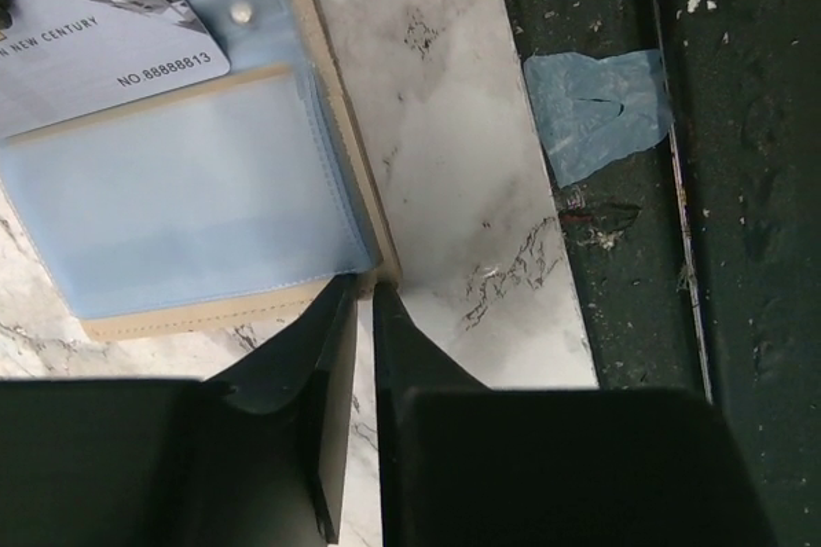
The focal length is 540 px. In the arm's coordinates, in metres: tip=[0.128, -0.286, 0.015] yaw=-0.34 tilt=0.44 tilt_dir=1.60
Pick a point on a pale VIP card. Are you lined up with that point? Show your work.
Pale VIP card: pixel (103, 35)
Going straight down, the gripper lands at: (363, 289)
Offset right in the image ~ -0.053 m
Offset up in the image ~ 0.069 m
Image right, in the arm's axes = (cos(yaw), sin(yaw)) = (cos(-0.34), sin(-0.34)) = (0.943, -0.333)
Image up, in the arm's axes = (-sin(yaw), cos(yaw)) = (0.333, 0.943)
Move = offset right * image right + offset up * image up = -0.053 * (0.943, -0.333) + 0.069 * (0.333, 0.943) = (-0.027, 0.083) m
Goal = tip + move = (0.128, -0.286) + (-0.027, 0.083) = (0.101, -0.203) m
Distance to move = sqrt((-0.027)**2 + 0.083**2) = 0.087 m
Lined up (within 0.02 m)? 0.087 >= 0.02, so no
